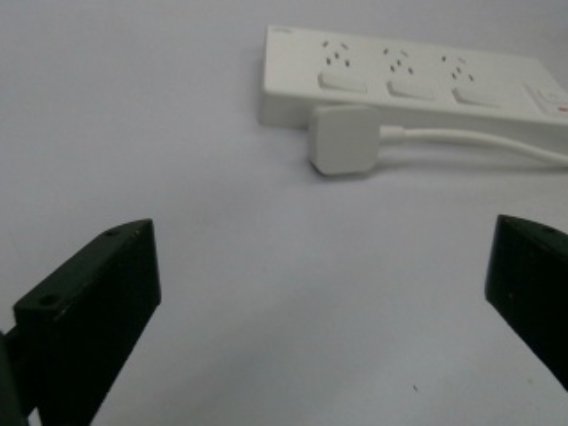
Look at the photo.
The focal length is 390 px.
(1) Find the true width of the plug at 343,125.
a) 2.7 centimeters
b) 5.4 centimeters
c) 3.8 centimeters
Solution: c)
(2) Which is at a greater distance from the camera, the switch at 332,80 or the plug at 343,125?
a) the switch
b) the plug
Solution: a)
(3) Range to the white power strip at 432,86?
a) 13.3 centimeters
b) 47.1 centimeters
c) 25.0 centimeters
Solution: c)
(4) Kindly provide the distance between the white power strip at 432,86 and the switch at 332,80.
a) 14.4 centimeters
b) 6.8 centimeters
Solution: b)
